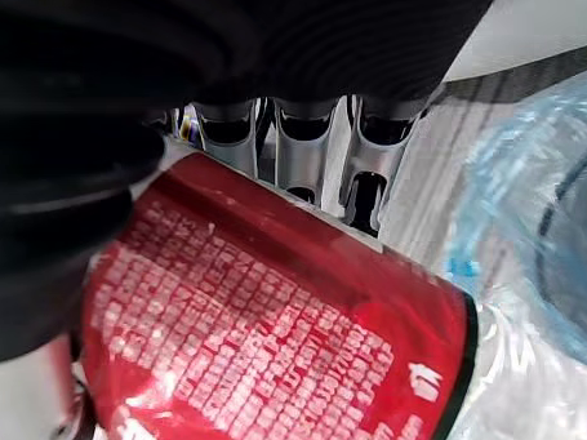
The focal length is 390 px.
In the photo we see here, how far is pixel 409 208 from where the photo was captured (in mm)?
782

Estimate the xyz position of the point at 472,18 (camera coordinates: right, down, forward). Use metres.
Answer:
(0.031, -0.034, 0.069)

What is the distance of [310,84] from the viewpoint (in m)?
0.079

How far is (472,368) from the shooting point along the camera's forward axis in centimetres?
8.1

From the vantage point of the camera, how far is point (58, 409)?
0.230 feet

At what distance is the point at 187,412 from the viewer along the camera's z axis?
7.4 centimetres

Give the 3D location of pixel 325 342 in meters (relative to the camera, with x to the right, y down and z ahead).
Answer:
(0.006, 0.024, 0.077)

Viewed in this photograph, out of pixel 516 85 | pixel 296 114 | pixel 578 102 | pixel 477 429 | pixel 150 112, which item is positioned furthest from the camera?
pixel 516 85

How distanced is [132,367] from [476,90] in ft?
2.558

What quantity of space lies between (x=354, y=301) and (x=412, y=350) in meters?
0.015

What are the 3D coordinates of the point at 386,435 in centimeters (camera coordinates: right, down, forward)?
(1.8, 4.1, 7.3)

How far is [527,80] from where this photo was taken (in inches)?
25.11

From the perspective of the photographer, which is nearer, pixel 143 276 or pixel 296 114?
pixel 143 276

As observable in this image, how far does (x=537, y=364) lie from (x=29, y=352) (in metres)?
0.102

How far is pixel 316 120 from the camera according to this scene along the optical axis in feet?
0.403

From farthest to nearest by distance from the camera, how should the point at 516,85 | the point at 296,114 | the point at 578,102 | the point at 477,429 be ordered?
1. the point at 516,85
2. the point at 578,102
3. the point at 296,114
4. the point at 477,429

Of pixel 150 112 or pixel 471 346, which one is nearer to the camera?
pixel 150 112

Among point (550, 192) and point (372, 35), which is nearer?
point (372, 35)

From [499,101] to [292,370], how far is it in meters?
0.720

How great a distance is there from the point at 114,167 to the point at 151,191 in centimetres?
2.9

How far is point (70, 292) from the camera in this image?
0.061 meters

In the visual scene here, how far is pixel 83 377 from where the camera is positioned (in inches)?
3.06

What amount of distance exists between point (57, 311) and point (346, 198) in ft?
0.349
